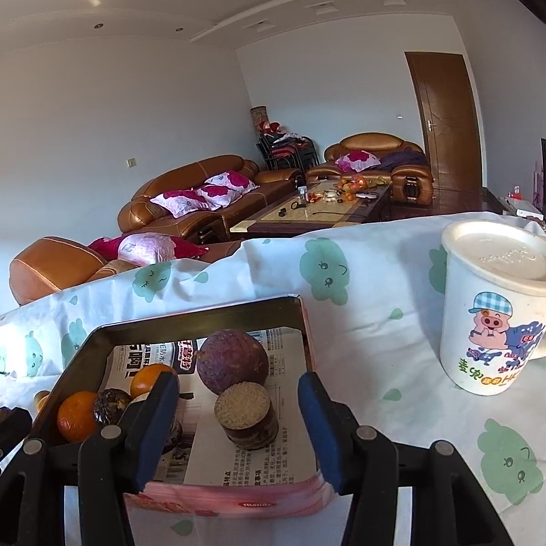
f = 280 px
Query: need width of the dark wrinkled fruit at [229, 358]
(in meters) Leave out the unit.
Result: 0.047
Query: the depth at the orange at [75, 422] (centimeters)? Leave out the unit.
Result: 16.7
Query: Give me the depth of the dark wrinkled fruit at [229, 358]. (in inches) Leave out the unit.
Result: 6.8
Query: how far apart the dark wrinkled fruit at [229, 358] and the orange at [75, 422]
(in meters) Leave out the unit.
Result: 0.125
